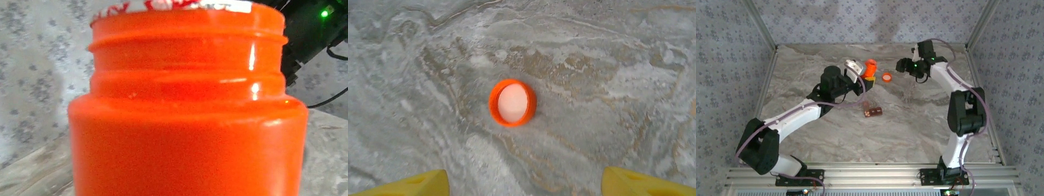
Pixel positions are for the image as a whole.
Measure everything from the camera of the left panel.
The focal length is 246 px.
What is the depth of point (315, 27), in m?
0.21
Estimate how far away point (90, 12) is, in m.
0.49
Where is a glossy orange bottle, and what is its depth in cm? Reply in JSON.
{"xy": [187, 163], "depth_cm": 4.5}
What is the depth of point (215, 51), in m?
0.05
